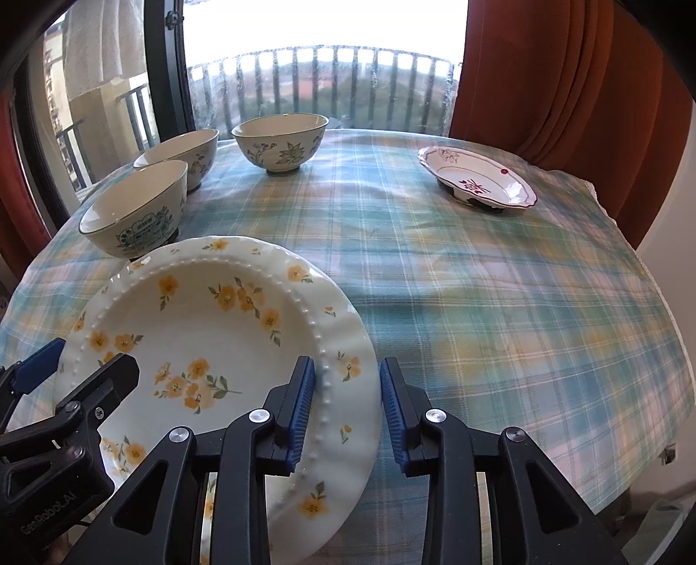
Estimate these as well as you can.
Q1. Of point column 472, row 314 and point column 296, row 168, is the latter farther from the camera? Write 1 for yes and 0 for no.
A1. 1

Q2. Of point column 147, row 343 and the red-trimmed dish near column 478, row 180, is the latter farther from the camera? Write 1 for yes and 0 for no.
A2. 1

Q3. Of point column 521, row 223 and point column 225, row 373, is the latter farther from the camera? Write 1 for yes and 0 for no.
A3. 0

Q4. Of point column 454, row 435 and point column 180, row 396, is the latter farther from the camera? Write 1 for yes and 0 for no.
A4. 1

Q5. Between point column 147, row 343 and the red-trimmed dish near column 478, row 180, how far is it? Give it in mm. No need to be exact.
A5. approx. 434 millimetres

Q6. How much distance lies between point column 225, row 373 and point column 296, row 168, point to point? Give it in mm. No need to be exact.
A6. approx. 293 millimetres

